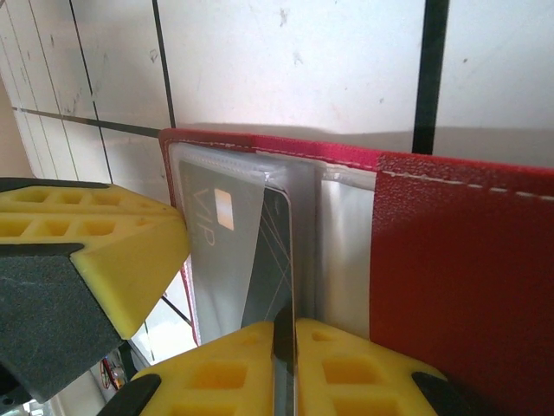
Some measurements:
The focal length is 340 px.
> So is the VIP sleeve at <221, 234> further from the camera than 20cm, would you say?
1. Yes
2. No
2
> What distance separates the red cover at <459, 269> from the camera?
1. 5.7cm
2. 3.2cm
3. 1.8cm
4. 9.9cm
1
> is the surface at <21, 146> nearer to camera compared to the black credit card at <275, 251>
1. Yes
2. No
2
> How far apart are the VIP sleeve at <221, 234> and the red cover at <459, 269> in real space, point to point?
1. 6.7cm
2. 31.6cm
3. 14.6cm
4. 3.1cm
1
